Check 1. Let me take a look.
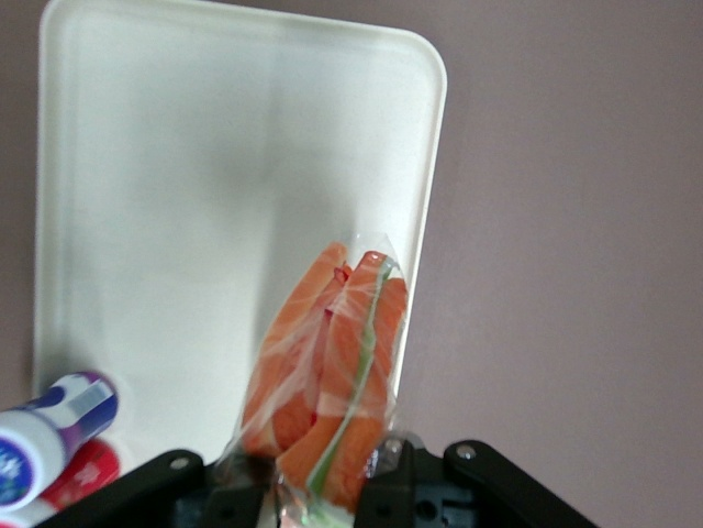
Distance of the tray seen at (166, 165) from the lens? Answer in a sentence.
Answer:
The range from the camera to the tray seen at (166, 165) is 294mm.
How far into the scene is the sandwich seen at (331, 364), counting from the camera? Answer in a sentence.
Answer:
The z-distance from the camera to the sandwich seen at (331, 364) is 124mm.
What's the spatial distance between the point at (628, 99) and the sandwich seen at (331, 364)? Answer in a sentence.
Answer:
Taking depth into account, the point at (628, 99) and the sandwich seen at (331, 364) are 292mm apart.
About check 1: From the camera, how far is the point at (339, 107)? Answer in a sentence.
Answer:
The point at (339, 107) sits 288mm from the camera.
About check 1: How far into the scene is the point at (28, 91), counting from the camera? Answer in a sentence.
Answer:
The point at (28, 91) appears at a camera distance of 286mm.
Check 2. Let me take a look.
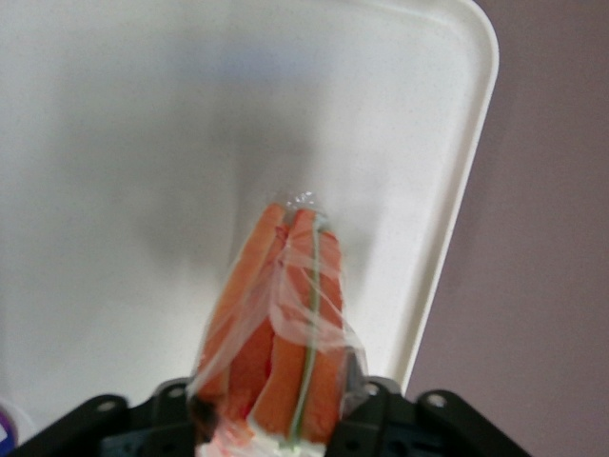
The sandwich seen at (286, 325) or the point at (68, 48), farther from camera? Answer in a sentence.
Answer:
Ranking the sandwich seen at (286, 325) and the point at (68, 48) by depth, the farther comes out as the point at (68, 48).
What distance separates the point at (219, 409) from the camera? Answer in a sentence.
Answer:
The point at (219, 409) appears at a camera distance of 102mm.
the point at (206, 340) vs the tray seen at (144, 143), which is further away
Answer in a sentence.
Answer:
From the camera's viewpoint, the farther of the point at (206, 340) and the tray seen at (144, 143) is the tray seen at (144, 143).
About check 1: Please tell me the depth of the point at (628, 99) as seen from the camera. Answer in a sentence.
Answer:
The camera is separated from the point at (628, 99) by 289mm.
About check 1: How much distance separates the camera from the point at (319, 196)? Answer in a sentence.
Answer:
From the look of it, the point at (319, 196) is 297mm from the camera.
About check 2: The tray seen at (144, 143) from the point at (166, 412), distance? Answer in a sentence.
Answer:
The straight-line distance between the tray seen at (144, 143) and the point at (166, 412) is 140mm.
